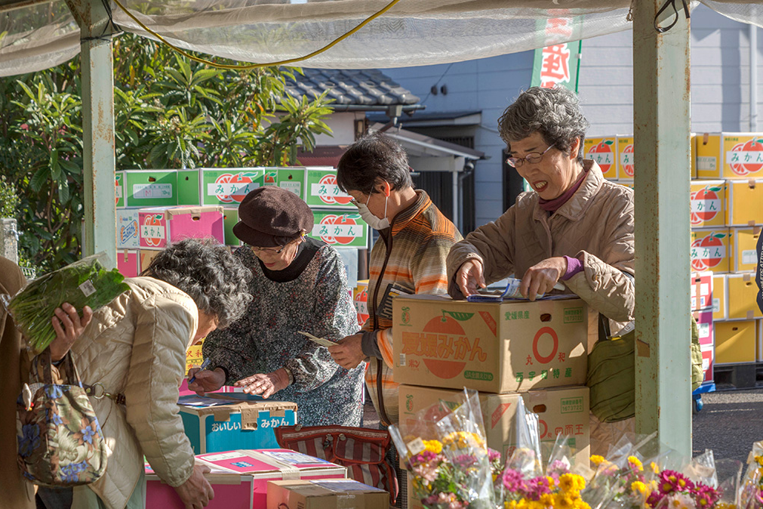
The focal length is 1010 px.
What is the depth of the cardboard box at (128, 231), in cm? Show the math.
Endpoints: (127, 208), (128, 248)
True size ≈ 27.4 cm
Size in pixels = √((128 − 127)² + (248 − 208)²) = 40 px
Distance from the camera = focal length × true size / size in pixels = 1010 × 27.4 / 40 = 691.9 cm
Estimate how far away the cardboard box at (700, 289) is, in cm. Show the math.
Endpoints: (701, 272), (701, 310)
True size ≈ 33.3 cm
Size in pixels = 310 − 272 = 38 px
Distance from the camera = focal length × true size / size in pixels = 1010 × 33.3 / 38 = 885.1 cm
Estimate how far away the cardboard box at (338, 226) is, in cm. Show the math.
Endpoints: (313, 226), (367, 230)
True size ≈ 37.7 cm
Size in pixels = √((367 − 313)² + (230 − 226)²) = 54 px
Distance from the camera = focal length × true size / size in pixels = 1010 × 37.7 / 54 = 705.1 cm
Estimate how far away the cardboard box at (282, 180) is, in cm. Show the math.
Endpoints: (263, 182), (305, 182)
True size ≈ 29.3 cm
Size in pixels = 305 − 263 = 42 px
Distance from the camera = focal length × true size / size in pixels = 1010 × 29.3 / 42 = 704.6 cm
